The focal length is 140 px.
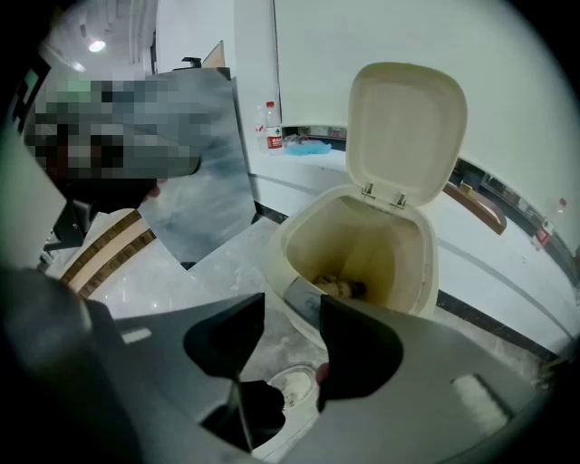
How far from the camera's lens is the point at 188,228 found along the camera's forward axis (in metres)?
0.521

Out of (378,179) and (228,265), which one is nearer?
(378,179)

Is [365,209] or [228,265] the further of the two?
[228,265]

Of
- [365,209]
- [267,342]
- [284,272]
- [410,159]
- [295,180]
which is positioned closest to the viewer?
[284,272]

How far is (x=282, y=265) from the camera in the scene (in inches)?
5.38

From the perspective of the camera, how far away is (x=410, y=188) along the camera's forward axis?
0.655 feet

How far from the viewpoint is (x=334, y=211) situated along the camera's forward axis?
0.934 feet

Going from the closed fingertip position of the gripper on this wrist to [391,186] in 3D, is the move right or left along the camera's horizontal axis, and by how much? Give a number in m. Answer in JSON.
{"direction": "right", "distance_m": 0.196}

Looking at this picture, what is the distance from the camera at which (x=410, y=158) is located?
0.172 m

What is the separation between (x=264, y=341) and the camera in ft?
1.217

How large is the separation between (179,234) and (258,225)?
0.429 metres

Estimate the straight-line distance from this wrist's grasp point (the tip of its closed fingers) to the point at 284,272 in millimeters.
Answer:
26

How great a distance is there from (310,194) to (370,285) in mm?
386

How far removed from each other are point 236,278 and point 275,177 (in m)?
0.488

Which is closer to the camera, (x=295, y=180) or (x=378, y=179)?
(x=378, y=179)

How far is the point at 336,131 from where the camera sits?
0.562m

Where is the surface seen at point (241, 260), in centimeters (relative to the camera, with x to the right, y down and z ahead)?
(-24.7, 15.5, 63.2)

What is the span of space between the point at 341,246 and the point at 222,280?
0.516m

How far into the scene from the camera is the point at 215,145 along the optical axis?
47.0 cm

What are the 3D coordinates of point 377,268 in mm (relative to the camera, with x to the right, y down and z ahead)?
(239, 113, 342)

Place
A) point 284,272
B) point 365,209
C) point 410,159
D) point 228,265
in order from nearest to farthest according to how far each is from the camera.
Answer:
point 284,272
point 410,159
point 365,209
point 228,265

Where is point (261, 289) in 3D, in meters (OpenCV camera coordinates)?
(-0.125, 0.247, 0.518)

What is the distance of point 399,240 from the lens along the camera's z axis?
0.836 ft

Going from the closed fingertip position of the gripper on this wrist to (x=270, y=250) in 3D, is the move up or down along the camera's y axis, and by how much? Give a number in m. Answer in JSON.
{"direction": "up", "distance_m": 0.027}

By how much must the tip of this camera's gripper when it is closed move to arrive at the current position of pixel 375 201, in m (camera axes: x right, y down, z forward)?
(0.174, -0.107, 0.142)

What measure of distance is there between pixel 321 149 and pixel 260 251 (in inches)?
21.98

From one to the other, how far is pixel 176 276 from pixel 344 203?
82.3 centimetres
